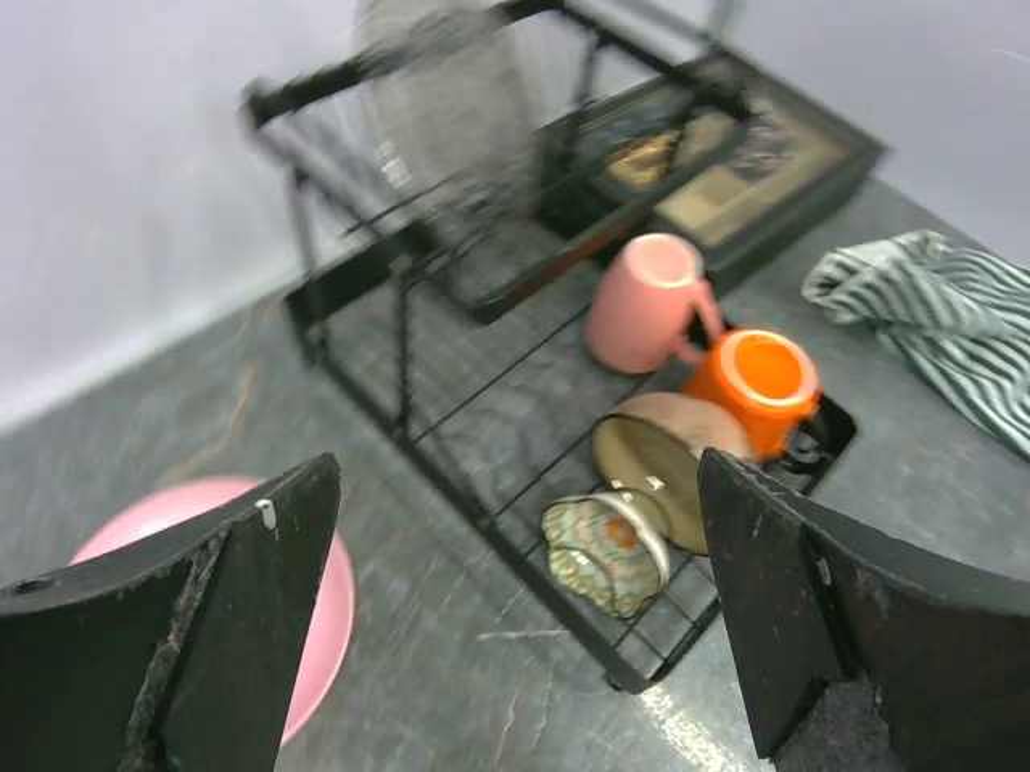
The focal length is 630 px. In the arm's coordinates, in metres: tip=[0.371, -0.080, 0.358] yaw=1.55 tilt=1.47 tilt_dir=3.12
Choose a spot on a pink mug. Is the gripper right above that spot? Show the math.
Pink mug: at (652, 290)
Where the gripper would land: (488, 693)
Gap right in the image ≈ 0.117 m
Gap up in the image ≈ 0.269 m
Image right, in the arm's axes = (cos(yaw), sin(yaw)) = (cos(1.55), sin(1.55)) = (0.021, 1.000)
Image up, in the arm's axes = (-sin(yaw), cos(yaw)) = (-1.000, 0.021)
Move = gap right · image right + gap up · image up = 0.117 · (0.021, 1.000) + 0.269 · (-1.000, 0.021) = (-0.267, 0.123) m
Target = tip + move = (0.371, -0.080) + (-0.267, 0.123) = (0.104, 0.043) m
Distance to move = √((-0.267)² + 0.123²) = 0.294 m
Lined up (within 0.02 m)? 0.294 ≥ 0.02, so no
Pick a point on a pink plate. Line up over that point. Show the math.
Pink plate: at (166, 507)
Where the gripper would land: (488, 693)
Gap right in the image ≈ -0.241 m
Gap up in the image ≈ 0.116 m
Image right, in the arm's axes = (cos(yaw), sin(yaw)) = (cos(1.55), sin(1.55)) = (0.021, 1.000)
Image up, in the arm's axes = (-sin(yaw), cos(yaw)) = (-1.000, 0.021)
Move = gap right · image right + gap up · image up = -0.241 · (0.021, 1.000) + 0.116 · (-1.000, 0.021) = (-0.121, -0.239) m
Target = tip + move = (0.371, -0.080) + (-0.121, -0.239) = (0.250, -0.319) m
Distance to move = √((-0.121)² + (-0.239)²) = 0.268 m
Already lined up (within 0.02 m)? 0.268 ≥ 0.02, so no
